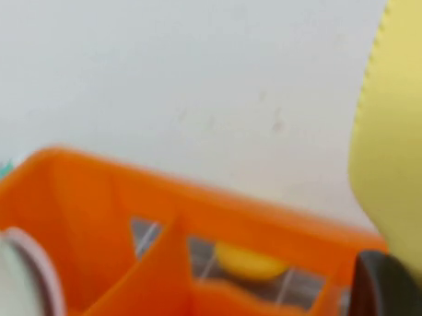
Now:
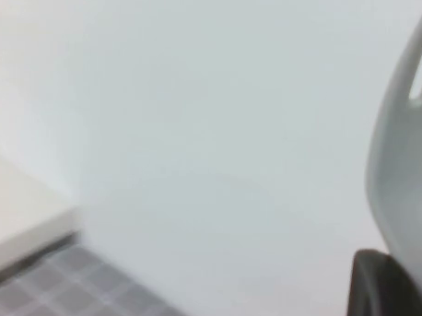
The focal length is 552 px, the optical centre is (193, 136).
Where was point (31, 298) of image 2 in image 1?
out of view
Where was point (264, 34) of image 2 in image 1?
out of view
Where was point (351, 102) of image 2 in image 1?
out of view
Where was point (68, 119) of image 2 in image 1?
out of view
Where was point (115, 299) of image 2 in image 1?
out of view
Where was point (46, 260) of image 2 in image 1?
out of view
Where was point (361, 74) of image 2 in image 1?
out of view
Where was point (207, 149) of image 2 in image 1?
out of view
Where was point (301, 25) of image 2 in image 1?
out of view
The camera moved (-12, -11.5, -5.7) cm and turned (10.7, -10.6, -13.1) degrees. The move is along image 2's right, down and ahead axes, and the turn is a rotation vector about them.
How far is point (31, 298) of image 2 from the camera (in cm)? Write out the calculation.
Match in image 1: out of view, so can't triangulate
Estimated depth ≈ 46.1 cm
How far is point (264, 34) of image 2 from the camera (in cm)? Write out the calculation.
Match in image 1: out of view, so can't triangulate
Estimated depth ≈ 35.4 cm
